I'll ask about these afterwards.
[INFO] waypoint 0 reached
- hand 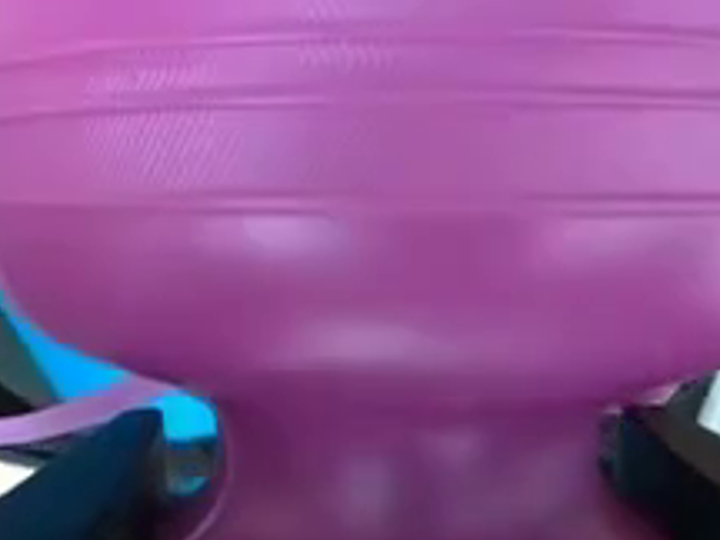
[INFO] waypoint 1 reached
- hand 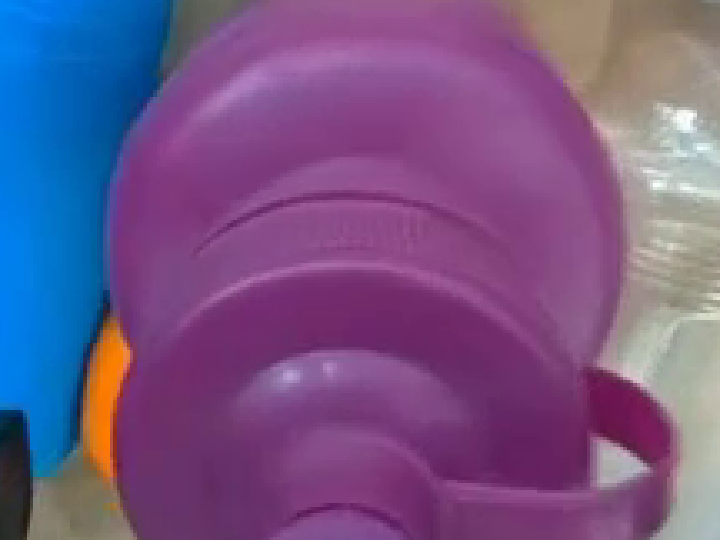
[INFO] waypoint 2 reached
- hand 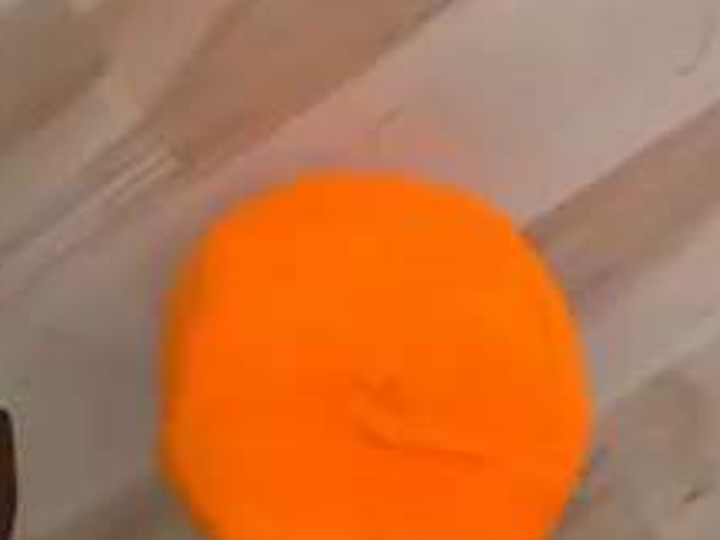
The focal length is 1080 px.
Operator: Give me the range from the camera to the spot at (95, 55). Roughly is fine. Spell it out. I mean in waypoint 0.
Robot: Seventy-five millimetres.
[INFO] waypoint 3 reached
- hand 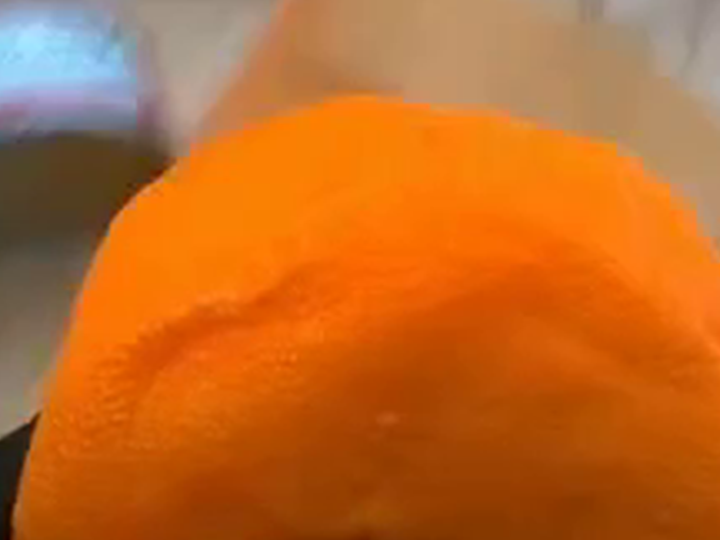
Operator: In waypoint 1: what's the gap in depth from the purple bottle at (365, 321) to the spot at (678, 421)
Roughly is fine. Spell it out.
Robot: One hundred twenty-seven millimetres.
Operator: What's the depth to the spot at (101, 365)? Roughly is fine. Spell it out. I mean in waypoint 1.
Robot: Two hundred forty-four millimetres.
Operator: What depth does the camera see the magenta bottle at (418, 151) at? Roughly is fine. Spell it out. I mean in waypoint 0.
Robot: Seventy millimetres.
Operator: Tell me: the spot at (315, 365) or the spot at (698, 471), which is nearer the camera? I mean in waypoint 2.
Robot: The spot at (315, 365).
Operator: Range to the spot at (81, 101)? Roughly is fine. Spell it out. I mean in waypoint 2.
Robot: One hundred eighty-six millimetres.
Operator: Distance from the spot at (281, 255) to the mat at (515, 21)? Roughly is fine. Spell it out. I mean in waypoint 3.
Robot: Three hundred six millimetres.
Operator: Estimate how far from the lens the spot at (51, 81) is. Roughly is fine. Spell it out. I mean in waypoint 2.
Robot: One hundred eighty-four millimetres.
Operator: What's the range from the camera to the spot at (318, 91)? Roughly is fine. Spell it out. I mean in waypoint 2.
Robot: One hundred ninety-four millimetres.
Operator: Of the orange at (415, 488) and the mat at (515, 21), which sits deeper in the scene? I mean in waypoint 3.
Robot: The mat.
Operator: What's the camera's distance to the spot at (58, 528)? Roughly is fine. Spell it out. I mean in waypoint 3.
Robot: Seventy-eight millimetres.
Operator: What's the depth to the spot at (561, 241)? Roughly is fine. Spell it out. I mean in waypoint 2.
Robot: Two hundred fifteen millimetres.
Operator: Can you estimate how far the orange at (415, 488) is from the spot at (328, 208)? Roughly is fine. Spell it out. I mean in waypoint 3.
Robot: Twenty-one millimetres.
